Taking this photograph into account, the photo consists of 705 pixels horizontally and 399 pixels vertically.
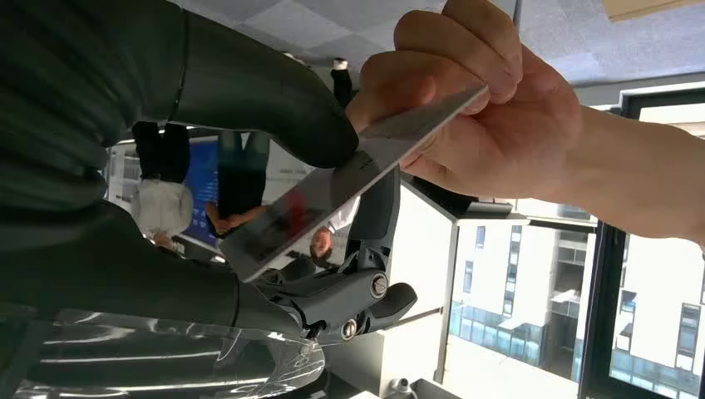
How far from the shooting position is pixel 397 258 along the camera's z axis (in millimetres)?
2921

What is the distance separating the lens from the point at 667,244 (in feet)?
8.440
